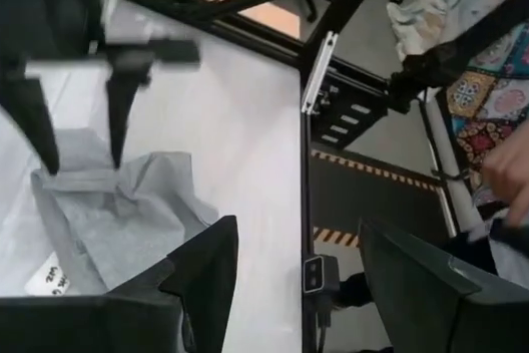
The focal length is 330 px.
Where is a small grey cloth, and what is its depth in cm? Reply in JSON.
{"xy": [121, 214], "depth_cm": 38.8}
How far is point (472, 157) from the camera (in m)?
1.963
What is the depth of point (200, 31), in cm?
60.2
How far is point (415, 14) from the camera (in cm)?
287.6
